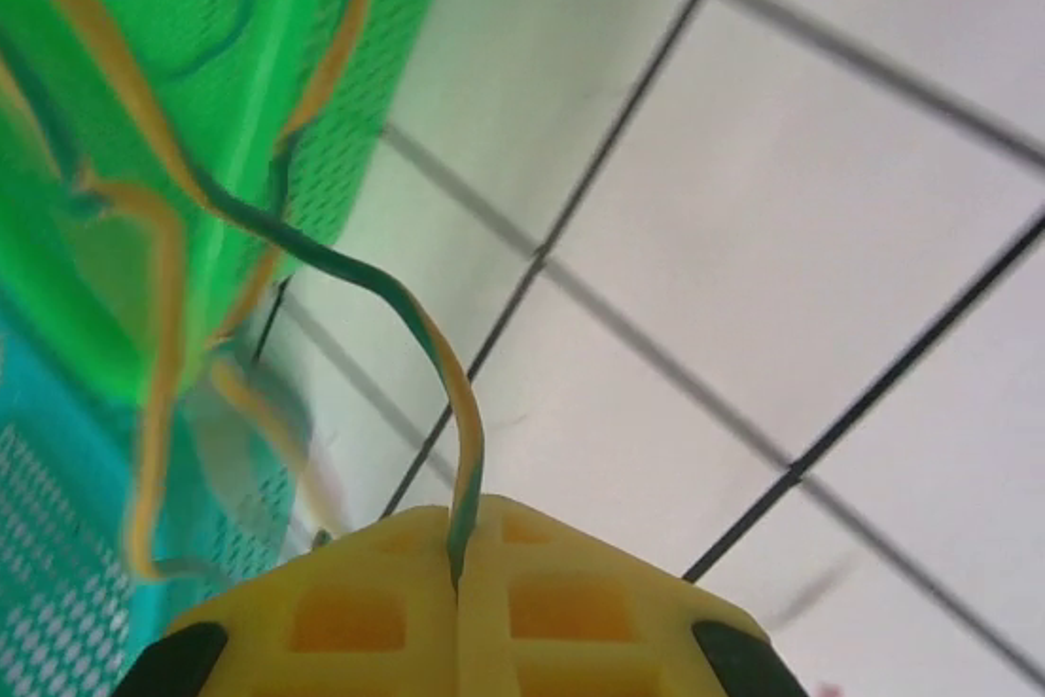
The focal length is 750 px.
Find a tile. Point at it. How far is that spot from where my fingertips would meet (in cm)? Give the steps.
Where the fingertips would meet: pixel (455, 543), depth ≈ 9.3 cm
Tile: pixel (782, 220), depth ≈ 20.3 cm
Forward = object depth − fingertip depth = 20.3 − 9.3 = 11.0 cm
Right of the fingertips ≈ 9.2 cm
Down from the fingertips ≈ -4.7 cm
Straight-line distance = √(forward² + right² + down²) = √(11.0² + 9.2² + (-4.7)²) = 15.1 cm
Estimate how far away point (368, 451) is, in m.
0.33
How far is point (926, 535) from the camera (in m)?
0.19
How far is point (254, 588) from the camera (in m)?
0.07
